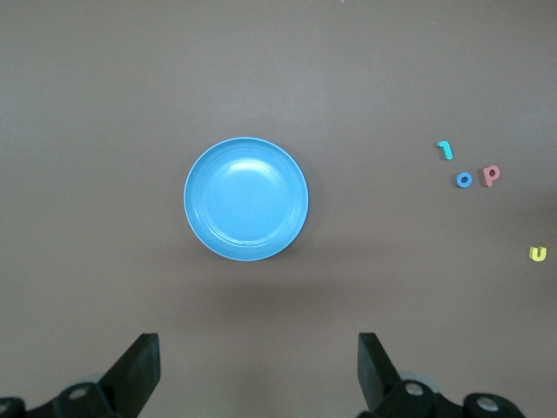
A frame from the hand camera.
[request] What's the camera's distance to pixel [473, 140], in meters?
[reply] 0.547 m.
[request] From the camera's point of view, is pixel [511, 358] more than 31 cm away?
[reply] Yes.
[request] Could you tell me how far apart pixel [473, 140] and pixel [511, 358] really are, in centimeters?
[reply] 39.4 cm.
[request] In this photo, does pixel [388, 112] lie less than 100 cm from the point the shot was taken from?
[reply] Yes.
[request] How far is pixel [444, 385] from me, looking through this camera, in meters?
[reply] 0.605 m.
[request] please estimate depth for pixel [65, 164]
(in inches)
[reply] 21.7 in.
